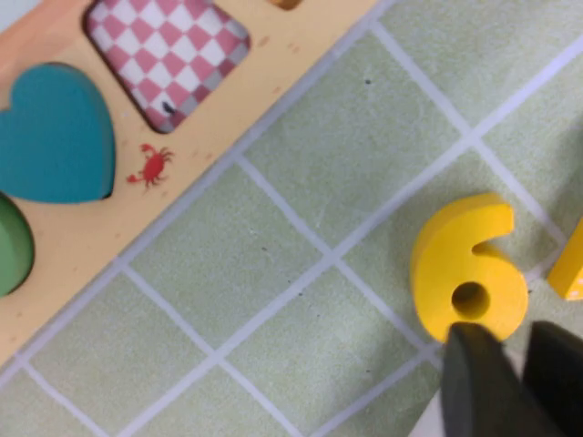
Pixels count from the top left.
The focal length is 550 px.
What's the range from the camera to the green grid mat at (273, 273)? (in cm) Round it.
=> 16 cm.
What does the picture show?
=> A yellow number 6 lies on a grey-green surface with pale grid lines, beside a wooden board holding a teal heart and a green piece, with a dark gripper at the bottom right edge.
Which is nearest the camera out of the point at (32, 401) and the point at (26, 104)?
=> The point at (26, 104).
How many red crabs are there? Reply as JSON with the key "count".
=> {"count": 1}
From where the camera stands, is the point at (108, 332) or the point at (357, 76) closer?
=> The point at (357, 76).
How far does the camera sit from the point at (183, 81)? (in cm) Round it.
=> 15 cm.
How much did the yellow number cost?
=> I can't tell the yellow number's price from a photo.
